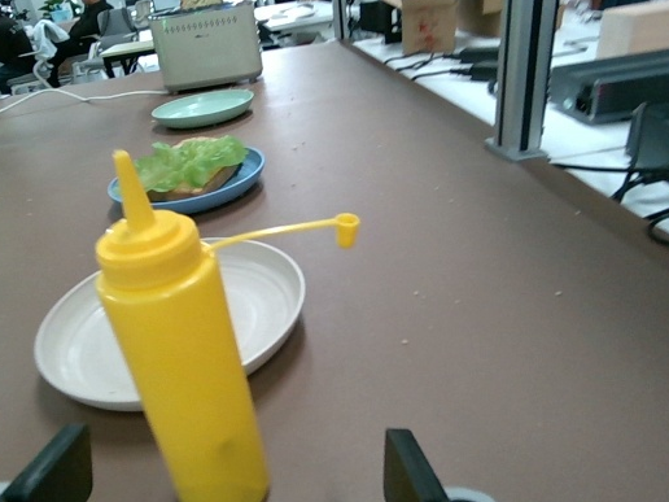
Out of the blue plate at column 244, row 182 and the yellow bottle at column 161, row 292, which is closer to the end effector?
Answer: the yellow bottle
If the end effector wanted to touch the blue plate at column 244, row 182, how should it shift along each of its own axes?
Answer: left by 0.021 m / up by 0.096 m / forward by 0.425 m
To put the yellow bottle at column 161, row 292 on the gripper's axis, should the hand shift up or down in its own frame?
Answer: up
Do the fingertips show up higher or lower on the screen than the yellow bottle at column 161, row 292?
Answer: lower
